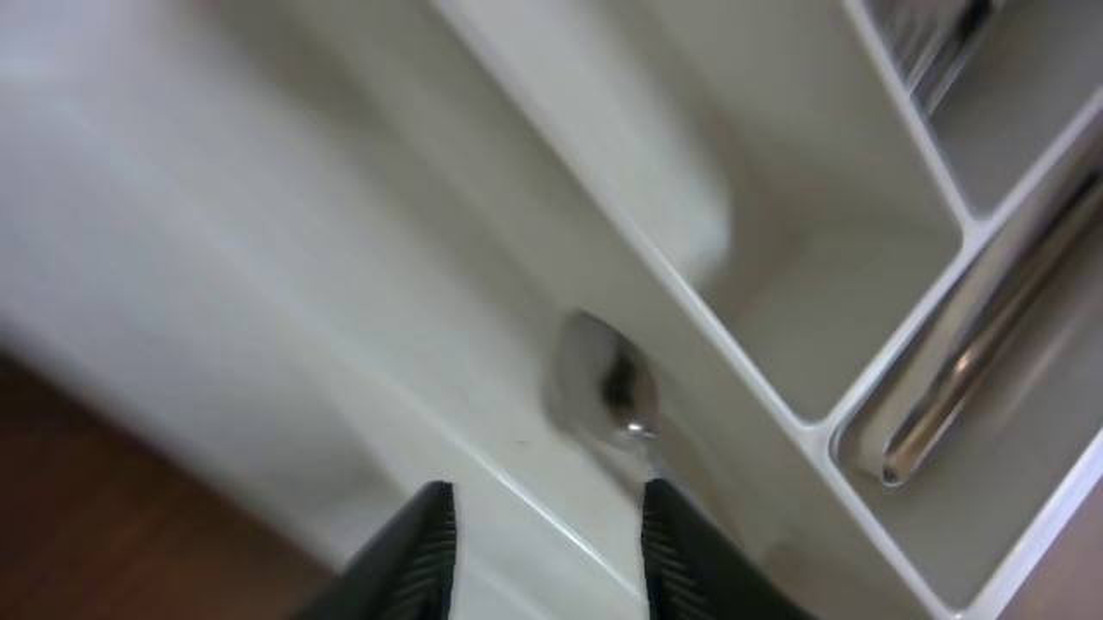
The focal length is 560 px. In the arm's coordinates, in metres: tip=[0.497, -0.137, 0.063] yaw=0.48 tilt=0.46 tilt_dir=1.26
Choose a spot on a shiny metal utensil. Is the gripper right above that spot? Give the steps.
Shiny metal utensil: pixel (914, 405)
Where the gripper would land: (465, 392)
Offset right in the image ≈ 0.168 m
Offset up in the image ≈ -0.017 m
Image right, in the arm's axes = (cos(yaw), sin(yaw)) = (cos(0.48), sin(0.48)) = (0.887, 0.462)
Image up, in the arm's axes = (-sin(yaw), cos(yaw)) = (-0.462, 0.887)
Move = offset right * image right + offset up * image up = 0.168 * (0.887, 0.462) + (-0.017) * (-0.462, 0.887) = (0.157, 0.063) m
New position = tip + move = (0.497, -0.137) + (0.157, 0.063) = (0.654, -0.074) m
Length of the move = sqrt(0.157^2 + 0.063^2) = 0.169 m
Lined up (within 0.02 m)? 0.169 >= 0.02, so no
